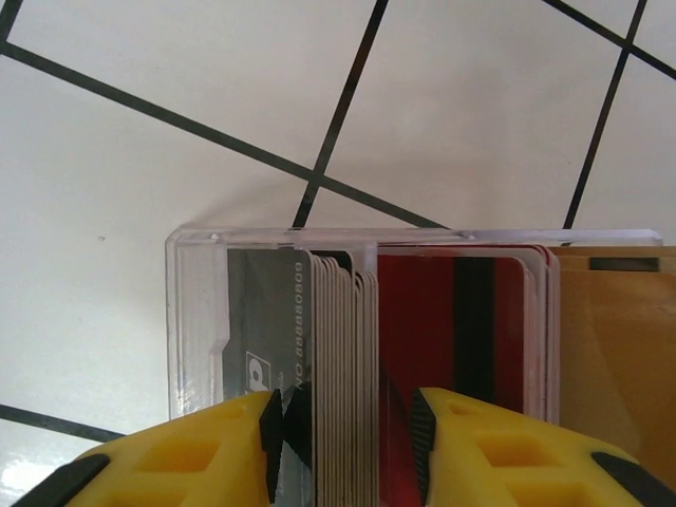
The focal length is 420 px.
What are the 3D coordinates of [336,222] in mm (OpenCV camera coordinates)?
(0, -12, 143)

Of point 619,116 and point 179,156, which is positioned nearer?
point 179,156

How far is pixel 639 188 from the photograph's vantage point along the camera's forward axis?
0.172 metres

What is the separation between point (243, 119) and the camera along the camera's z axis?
0.443ft

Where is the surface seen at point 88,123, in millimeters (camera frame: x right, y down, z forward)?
(-75, -41, 125)

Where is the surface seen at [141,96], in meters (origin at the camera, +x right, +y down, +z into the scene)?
(-0.061, -0.050, 0.128)

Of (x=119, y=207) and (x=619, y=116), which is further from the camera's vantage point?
(x=619, y=116)

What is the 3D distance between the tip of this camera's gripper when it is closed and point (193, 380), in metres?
0.063

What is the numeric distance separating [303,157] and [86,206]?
69mm

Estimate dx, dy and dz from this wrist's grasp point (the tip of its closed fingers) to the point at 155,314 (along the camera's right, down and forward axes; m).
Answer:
(-0.059, -0.017, 0.038)

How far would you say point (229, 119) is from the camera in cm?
13.4

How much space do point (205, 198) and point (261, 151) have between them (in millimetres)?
24

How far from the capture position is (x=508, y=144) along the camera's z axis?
0.157m

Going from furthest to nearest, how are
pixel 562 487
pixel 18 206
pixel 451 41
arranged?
pixel 451 41, pixel 18 206, pixel 562 487

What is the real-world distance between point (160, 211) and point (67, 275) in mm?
33

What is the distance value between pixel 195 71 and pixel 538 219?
0.439 ft

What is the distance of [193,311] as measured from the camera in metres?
0.133

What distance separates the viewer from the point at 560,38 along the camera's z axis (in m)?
0.161

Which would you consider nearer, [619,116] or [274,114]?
[274,114]

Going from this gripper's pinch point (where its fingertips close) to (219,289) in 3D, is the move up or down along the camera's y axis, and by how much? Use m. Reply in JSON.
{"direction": "up", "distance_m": 0.024}

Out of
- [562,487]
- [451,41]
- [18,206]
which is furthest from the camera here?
[451,41]

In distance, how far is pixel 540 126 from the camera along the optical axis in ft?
0.525

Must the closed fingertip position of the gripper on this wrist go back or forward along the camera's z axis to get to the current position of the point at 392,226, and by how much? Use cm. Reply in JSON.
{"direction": "forward", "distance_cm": 5.4}

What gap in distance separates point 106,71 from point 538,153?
15.3 centimetres

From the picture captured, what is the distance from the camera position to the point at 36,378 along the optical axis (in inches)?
4.87

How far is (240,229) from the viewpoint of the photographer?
0.446 ft

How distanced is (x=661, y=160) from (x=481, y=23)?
0.097 meters
